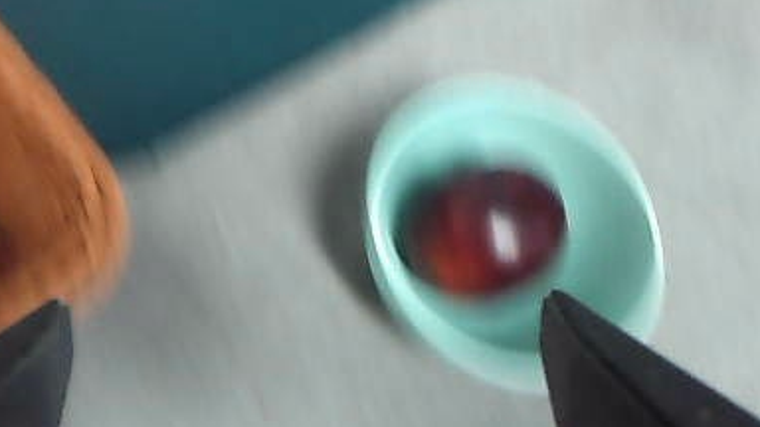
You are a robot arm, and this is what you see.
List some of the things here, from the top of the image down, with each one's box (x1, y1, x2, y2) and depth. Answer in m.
mint green bowl: [364, 75, 665, 393], 0.371 m
red apple: [404, 168, 566, 297], 0.343 m

